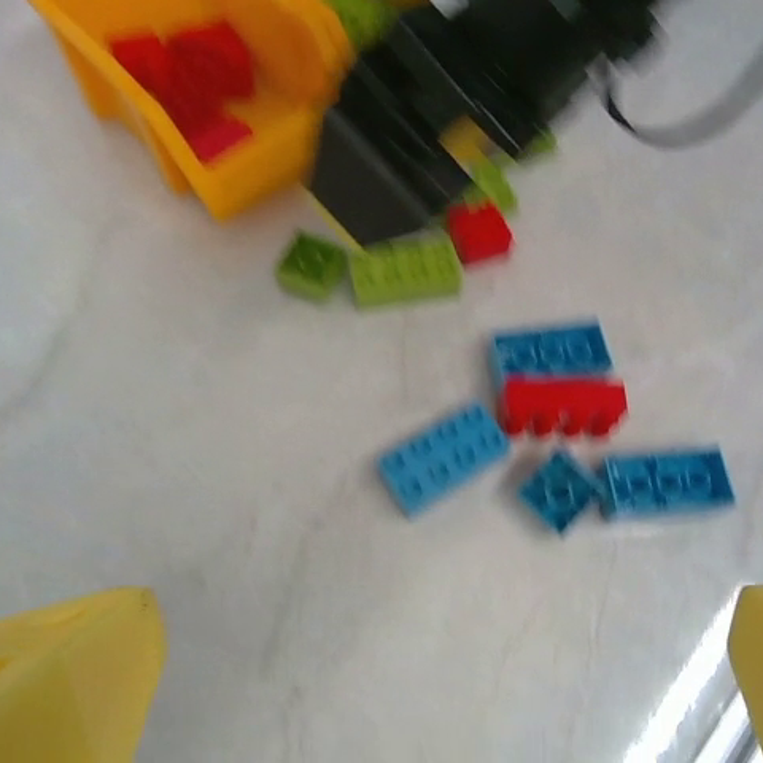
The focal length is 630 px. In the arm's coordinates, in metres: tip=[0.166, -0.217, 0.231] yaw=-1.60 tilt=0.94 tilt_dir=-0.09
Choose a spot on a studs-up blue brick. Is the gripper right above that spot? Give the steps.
Studs-up blue brick: at (447, 453)
Where the gripper would land: (404, 680)
Gap right in the image: about 0.019 m
Gap up in the image: about 0.104 m
Image right, in the arm's axes = (cos(yaw), sin(yaw)) = (cos(-1.60), sin(-1.60)) = (-0.029, -1.000)
Image up, in the arm's axes = (-sin(yaw), cos(yaw)) = (1.000, -0.029)
Move = gap right * image right + gap up * image up = 0.019 * (-0.029, -1.000) + 0.104 * (1.000, -0.029) = (0.103, -0.022) m
Target = tip + move = (0.166, -0.217) + (0.103, -0.022) = (0.269, -0.239) m
Distance to move = sqrt(0.103^2 + (-0.022)^2) = 0.105 m
Lined up (within 0.02 m)? 0.105 >= 0.02, so no
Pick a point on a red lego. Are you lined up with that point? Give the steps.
Red lego: at (539, 406)
Where the gripper would land: (404, 680)
Gap right in the image: about 0.065 m
Gap up in the image: about 0.126 m
Image right, in the arm's axes = (cos(yaw), sin(yaw)) = (cos(-1.60), sin(-1.60)) = (-0.029, -1.000)
Image up, in the arm's axes = (-sin(yaw), cos(yaw)) = (1.000, -0.029)
Move = gap right * image right + gap up * image up = 0.065 * (-0.029, -1.000) + 0.126 * (1.000, -0.029) = (0.124, -0.069) m
Target = tip + move = (0.166, -0.217) + (0.124, -0.069) = (0.290, -0.286) m
Distance to move = sqrt(0.124^2 + (-0.069)^2) = 0.142 m
Lined up (within 0.02 m)? 0.142 >= 0.02, so no
